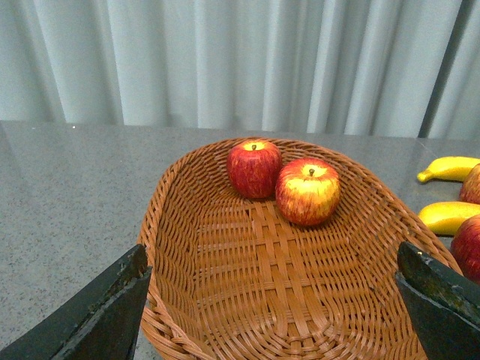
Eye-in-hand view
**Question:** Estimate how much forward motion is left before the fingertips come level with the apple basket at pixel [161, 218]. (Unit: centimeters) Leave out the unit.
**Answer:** 14.1

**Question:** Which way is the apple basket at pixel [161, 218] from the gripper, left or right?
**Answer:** left

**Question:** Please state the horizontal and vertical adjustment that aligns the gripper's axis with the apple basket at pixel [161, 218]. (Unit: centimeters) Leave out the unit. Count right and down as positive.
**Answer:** -7.9, 9.2

